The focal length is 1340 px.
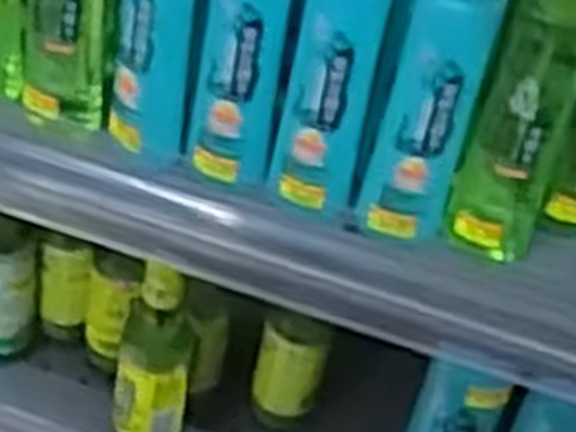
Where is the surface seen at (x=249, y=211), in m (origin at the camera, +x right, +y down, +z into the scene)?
(-0.018, -0.002, 0.615)

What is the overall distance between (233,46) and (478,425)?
0.25 meters

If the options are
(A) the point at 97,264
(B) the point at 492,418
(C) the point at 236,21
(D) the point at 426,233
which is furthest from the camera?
(A) the point at 97,264

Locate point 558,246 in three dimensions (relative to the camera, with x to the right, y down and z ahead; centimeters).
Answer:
(12.3, 1.3, 62.4)

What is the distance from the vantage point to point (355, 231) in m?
0.61

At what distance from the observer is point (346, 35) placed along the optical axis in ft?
1.76

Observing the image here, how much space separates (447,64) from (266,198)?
0.12m

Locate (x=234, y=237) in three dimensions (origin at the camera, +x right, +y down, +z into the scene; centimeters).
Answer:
(-2.5, 1.0, 63.5)

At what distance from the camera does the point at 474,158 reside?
573 millimetres

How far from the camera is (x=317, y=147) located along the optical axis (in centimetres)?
57.6

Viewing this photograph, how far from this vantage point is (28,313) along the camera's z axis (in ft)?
2.59

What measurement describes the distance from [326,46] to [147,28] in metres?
0.08

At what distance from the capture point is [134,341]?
2.352 ft

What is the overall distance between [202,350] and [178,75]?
0.22 m

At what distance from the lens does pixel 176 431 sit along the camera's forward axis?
75.7cm

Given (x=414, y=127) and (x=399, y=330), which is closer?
(x=414, y=127)

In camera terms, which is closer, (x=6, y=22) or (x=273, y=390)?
(x=6, y=22)

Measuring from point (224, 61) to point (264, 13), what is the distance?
31 mm

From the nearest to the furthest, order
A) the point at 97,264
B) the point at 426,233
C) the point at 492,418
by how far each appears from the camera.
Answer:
the point at 426,233, the point at 492,418, the point at 97,264

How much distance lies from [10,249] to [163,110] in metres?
0.21

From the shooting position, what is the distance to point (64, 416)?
2.720 ft

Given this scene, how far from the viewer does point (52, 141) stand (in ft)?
2.07

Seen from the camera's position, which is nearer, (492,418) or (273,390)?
(492,418)
